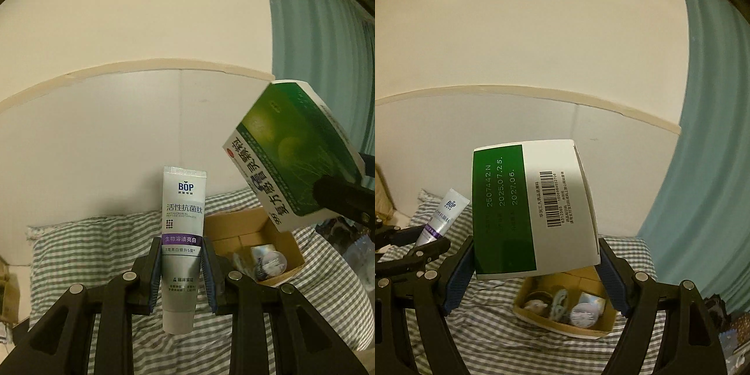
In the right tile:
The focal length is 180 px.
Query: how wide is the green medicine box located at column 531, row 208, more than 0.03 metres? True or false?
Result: true
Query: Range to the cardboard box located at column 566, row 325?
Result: approximately 0.273 metres
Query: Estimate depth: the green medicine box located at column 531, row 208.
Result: approximately 0.102 metres
